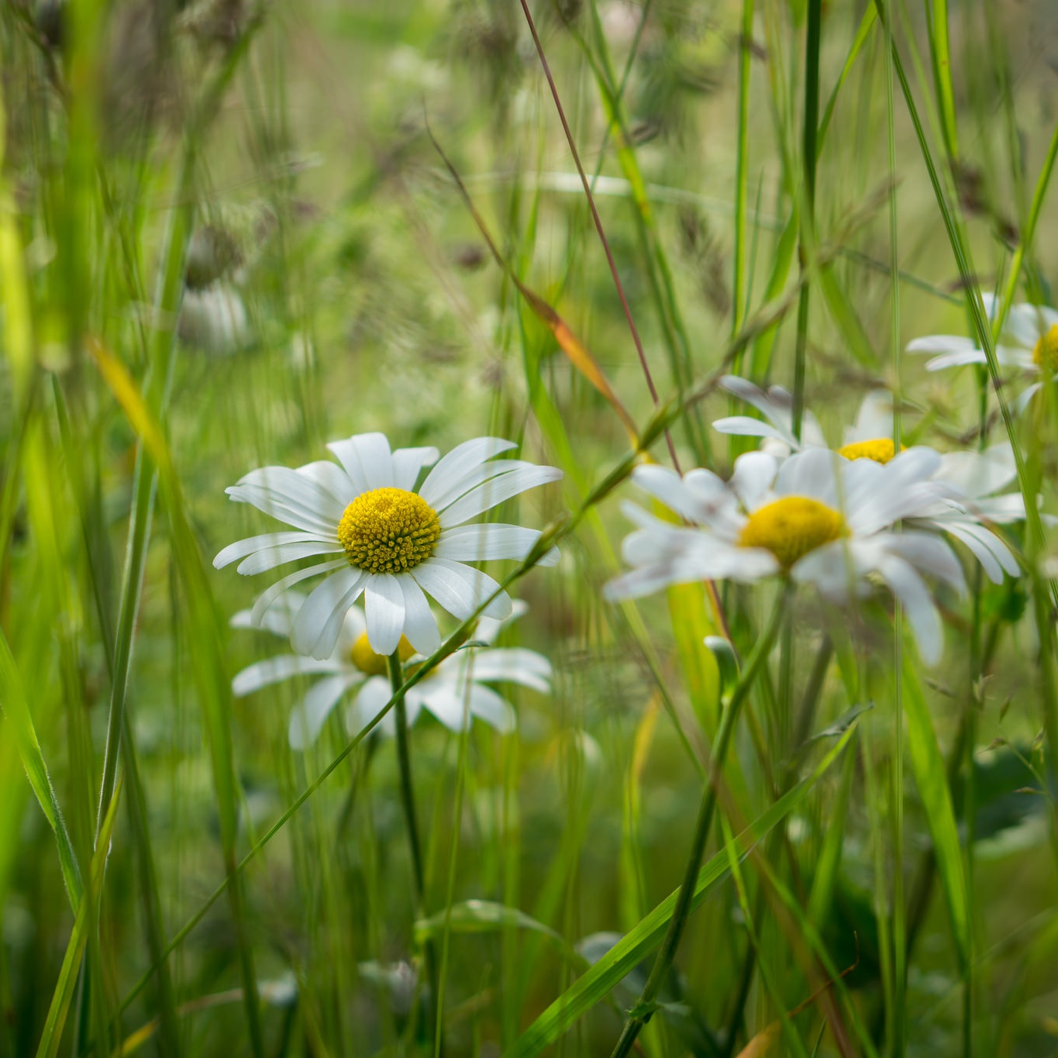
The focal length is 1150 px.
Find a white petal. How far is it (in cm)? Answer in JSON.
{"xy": [497, 491], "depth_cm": 18.2}
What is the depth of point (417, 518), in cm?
18.9
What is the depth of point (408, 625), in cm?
17.3
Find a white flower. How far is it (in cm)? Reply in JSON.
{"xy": [798, 530], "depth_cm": 14.7}
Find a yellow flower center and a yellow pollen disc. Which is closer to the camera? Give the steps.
Yellow flower center: pixel (792, 529), depth ~ 14.7 cm
Yellow pollen disc: pixel (389, 530), depth ~ 18.8 cm
Depths: 14.7 < 18.8
Closer: yellow flower center
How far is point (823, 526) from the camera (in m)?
0.148
